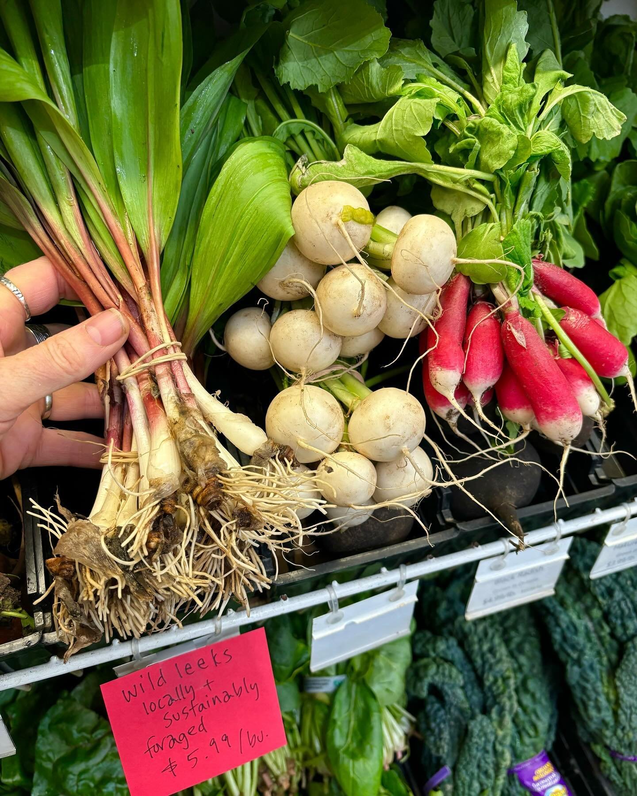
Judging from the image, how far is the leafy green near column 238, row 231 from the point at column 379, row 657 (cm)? 36.2cm.
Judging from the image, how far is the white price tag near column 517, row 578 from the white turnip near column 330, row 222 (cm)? 28.8cm.
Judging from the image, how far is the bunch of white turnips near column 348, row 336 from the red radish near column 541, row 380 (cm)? 12.2cm.
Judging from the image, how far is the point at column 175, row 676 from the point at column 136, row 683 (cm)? 2.3cm.
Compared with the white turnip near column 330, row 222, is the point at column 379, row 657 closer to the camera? No.
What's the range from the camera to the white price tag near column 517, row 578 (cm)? 56.4cm.
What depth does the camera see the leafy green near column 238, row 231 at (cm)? 45.7cm.
